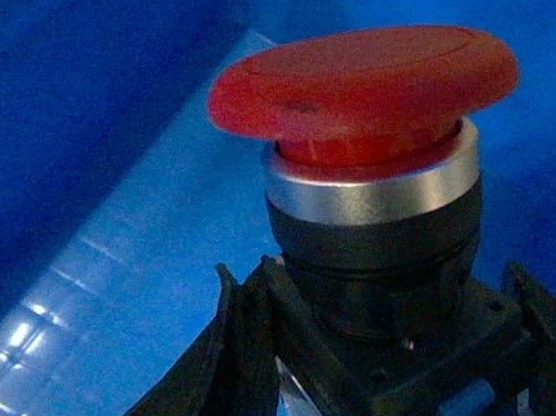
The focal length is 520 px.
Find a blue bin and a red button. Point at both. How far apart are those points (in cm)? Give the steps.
Blue bin: pixel (97, 199), depth ≈ 30.6 cm
Red button: pixel (361, 97), depth ≈ 6.5 cm
Offset across the image ≈ 15.7 cm
Depth offset = 30.6 - 6.5 = 24.1 cm
Total distance = sqrt(offset across the image^2 + depth offset^2) = sqrt(15.7^2 + 24.1^2) = 28.8 cm
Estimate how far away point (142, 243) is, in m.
0.304
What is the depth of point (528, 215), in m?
0.398
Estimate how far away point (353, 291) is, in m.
0.075
